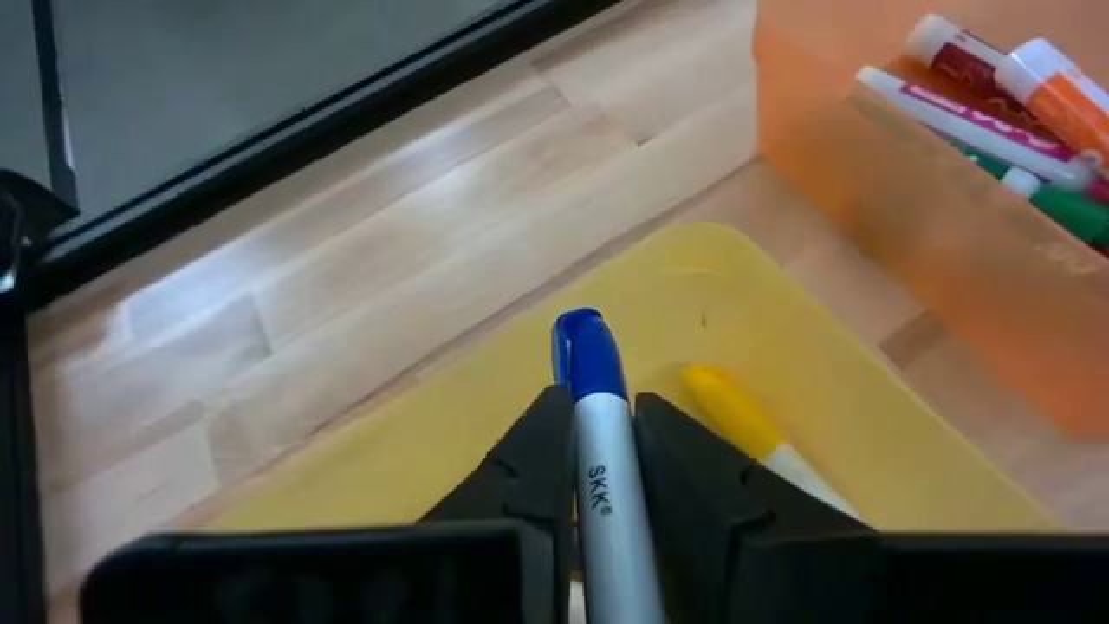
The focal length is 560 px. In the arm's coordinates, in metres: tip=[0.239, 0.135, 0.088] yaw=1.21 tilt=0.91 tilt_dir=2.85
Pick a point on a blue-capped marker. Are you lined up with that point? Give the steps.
Blue-capped marker: pixel (596, 455)
Going straight down, the gripper lands at: (611, 415)
Error right in the picture ~ -0.003 m
Error up in the picture ~ -0.012 m
Picture right, in the arm's axes = (cos(yaw), sin(yaw)) = (cos(1.21), sin(1.21)) = (0.353, 0.936)
Picture up, in the arm's axes = (-sin(yaw), cos(yaw)) = (-0.936, 0.353)
Move = error right * picture right + error up * picture up = -0.003 * (0.353, 0.936) + (-0.012) * (-0.936, 0.353) = (0.010, -0.007) m
Target = tip + move = (0.239, 0.135) + (0.010, -0.007) = (0.249, 0.128) m
Distance to move = sqrt(0.010**2 + (-0.007)**2) = 0.012 m
Lined up (within 0.02 m)? 0.012 < 0.02, so yes
